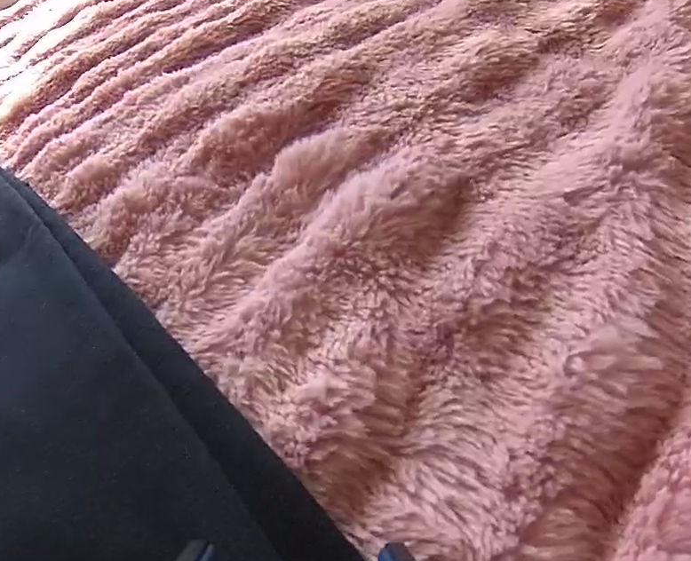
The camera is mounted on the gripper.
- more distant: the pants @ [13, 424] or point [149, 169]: Point [149, 169]
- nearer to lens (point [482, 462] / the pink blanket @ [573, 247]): Point [482, 462]
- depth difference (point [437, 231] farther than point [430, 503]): 9.3 cm
